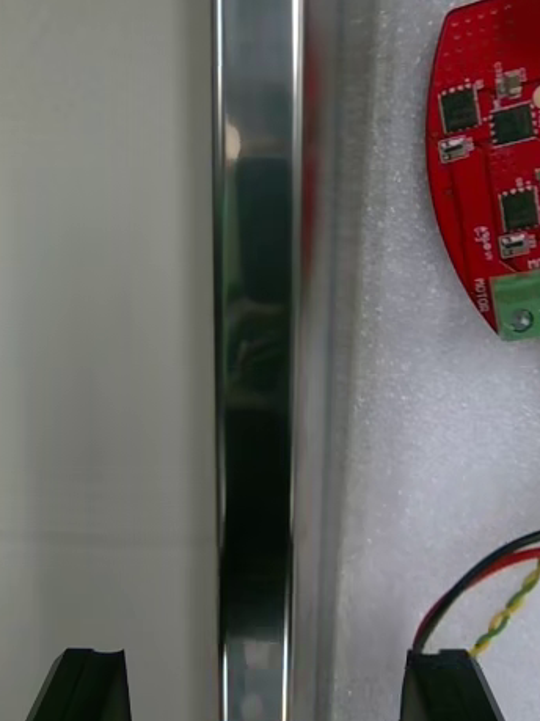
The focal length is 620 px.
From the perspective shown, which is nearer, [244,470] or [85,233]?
[244,470]

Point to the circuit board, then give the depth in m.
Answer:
(532, 179), 0.100 m

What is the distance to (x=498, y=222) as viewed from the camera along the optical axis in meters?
0.103

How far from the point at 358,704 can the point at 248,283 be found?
0.322 feet

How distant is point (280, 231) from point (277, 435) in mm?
29

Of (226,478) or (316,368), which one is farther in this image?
(316,368)

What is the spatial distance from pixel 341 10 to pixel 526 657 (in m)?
0.127

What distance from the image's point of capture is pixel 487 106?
0.099m

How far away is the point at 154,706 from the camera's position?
0.142 meters

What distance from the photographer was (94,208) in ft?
0.372

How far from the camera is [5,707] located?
14.4 cm

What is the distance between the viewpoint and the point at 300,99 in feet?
0.271

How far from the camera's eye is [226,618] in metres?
0.099

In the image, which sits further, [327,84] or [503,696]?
[503,696]

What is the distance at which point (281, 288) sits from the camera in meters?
0.086

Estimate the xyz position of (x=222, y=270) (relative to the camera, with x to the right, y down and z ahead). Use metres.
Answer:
(-0.007, -0.012, 0.086)

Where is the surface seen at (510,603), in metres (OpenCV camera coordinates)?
(0.048, 0.049, 0.123)
